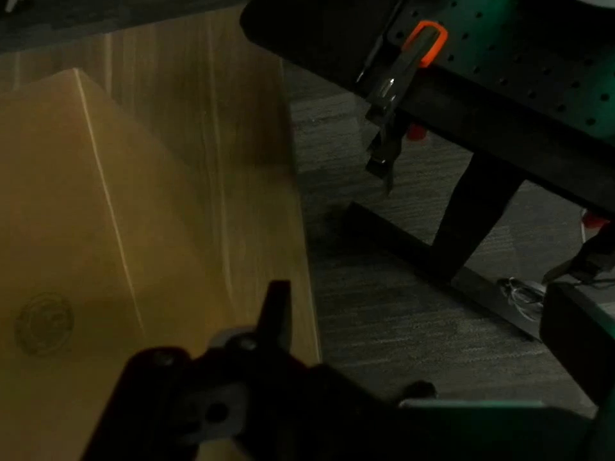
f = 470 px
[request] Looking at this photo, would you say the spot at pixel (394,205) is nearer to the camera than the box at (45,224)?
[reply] No.
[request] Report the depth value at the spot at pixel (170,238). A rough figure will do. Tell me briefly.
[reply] 52 centimetres or so.
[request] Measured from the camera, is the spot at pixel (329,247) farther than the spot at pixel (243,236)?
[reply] Yes.
